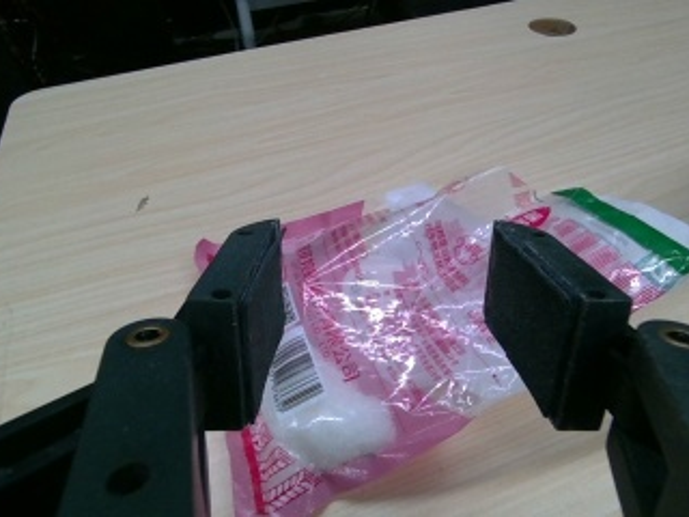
Seen from the camera, the point at 438,371 lies at a depth of 19.6cm.
Seen from the camera, the bag at 416,324 lies at a depth of 20.7cm.
Seen from the camera, the point at 343,369 lies at a depth of 20.3cm.
Seen from the camera, the point at 11,414 lies at a depth of 22.9cm.
